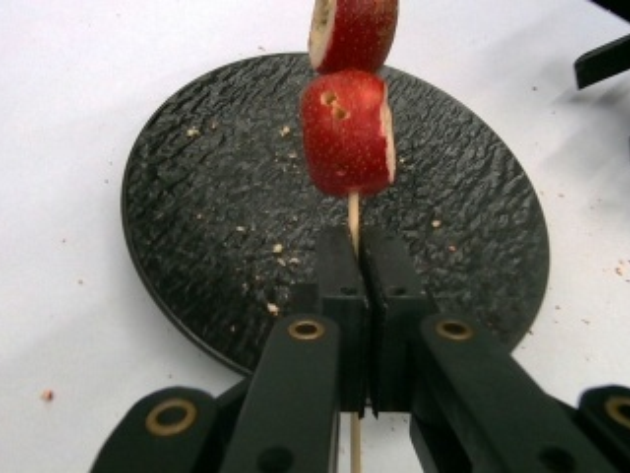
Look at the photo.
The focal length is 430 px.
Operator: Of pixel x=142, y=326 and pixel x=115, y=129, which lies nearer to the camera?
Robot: pixel x=142, y=326
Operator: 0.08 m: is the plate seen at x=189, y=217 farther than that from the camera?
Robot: Yes.
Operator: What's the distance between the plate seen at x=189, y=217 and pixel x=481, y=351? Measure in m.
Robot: 0.155
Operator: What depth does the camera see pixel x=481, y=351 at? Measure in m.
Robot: 0.066
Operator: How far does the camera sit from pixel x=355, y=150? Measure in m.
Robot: 0.092
